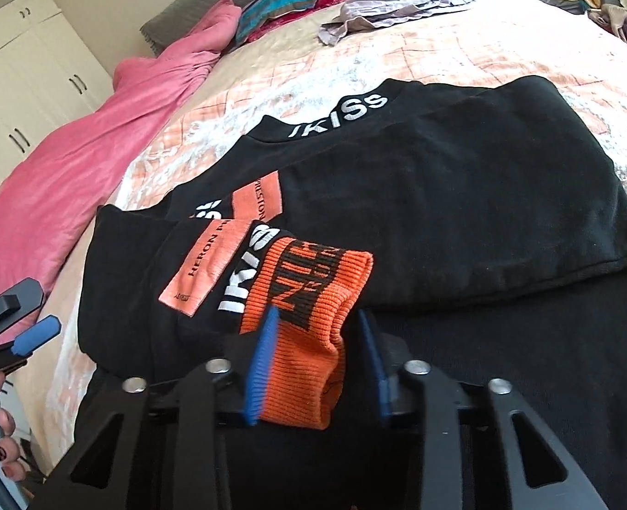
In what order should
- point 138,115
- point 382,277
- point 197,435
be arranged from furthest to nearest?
point 138,115
point 382,277
point 197,435

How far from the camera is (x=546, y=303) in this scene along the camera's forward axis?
0.293ft

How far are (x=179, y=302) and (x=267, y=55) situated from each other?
827mm

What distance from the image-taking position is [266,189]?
0.678ft

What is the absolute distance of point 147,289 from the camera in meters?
0.184

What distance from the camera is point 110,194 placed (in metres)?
0.605

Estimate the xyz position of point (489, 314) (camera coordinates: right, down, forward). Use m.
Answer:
(0.074, 0.026, 0.101)

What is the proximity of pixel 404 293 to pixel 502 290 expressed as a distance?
0.145 feet

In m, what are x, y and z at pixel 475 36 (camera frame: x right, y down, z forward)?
(0.231, -0.308, 0.260)

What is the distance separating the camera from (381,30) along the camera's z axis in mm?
414

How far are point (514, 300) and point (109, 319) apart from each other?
0.277 metres

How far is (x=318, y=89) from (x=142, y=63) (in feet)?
4.605

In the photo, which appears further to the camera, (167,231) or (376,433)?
(167,231)

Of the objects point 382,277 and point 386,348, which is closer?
point 386,348

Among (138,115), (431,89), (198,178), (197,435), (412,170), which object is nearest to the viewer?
(197,435)

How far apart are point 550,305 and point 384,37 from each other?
489 mm

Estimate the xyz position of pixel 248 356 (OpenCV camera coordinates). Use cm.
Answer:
(-2.1, 3.3, 8.6)

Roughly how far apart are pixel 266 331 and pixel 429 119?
17.4cm

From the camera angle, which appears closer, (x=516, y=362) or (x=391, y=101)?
(x=516, y=362)

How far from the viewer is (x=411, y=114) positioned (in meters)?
0.187

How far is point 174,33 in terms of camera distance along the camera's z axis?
4.690 ft

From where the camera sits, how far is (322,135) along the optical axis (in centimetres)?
22.1

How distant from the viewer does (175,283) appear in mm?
169
